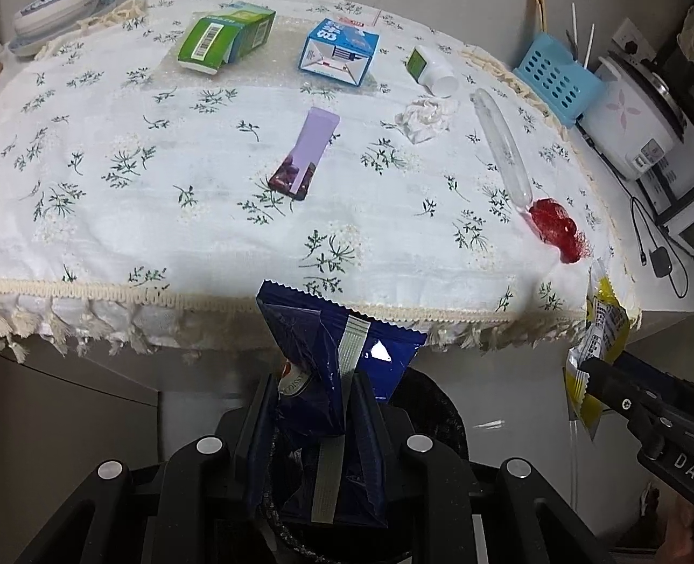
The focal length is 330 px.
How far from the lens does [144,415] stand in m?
0.62

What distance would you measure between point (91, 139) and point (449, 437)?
0.53m

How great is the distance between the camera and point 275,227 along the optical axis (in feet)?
0.67

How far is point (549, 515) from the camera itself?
4.8 cm

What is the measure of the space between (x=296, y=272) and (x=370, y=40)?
271 mm

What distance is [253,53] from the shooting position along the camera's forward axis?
28.9cm

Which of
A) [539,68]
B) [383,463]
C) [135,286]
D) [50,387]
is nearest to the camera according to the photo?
[383,463]

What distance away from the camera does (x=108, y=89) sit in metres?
0.22

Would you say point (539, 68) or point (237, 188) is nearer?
point (237, 188)

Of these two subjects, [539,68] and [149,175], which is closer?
[149,175]

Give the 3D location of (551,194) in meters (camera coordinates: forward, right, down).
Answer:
(0.334, 0.247, -0.108)

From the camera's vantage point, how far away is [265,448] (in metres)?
0.08

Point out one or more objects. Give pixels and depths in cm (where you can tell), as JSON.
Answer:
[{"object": "white cup", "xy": [434, 70], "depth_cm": 32.0}, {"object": "green carton", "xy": [223, 37], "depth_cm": 22.5}, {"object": "dark blue snack wrapper", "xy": [336, 349], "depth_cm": 11.7}, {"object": "rice cooker", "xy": [633, 113]}, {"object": "purple wrapper", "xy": [305, 153], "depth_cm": 23.7}, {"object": "crumpled tissue", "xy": [426, 116], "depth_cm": 28.4}]

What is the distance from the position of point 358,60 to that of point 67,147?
0.892 feet

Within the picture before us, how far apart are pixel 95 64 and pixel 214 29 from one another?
164 millimetres

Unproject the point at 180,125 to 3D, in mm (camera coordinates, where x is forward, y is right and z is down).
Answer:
(222, -130, -129)

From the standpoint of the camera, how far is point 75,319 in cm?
15.5

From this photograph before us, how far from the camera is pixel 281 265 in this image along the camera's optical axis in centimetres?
19.2
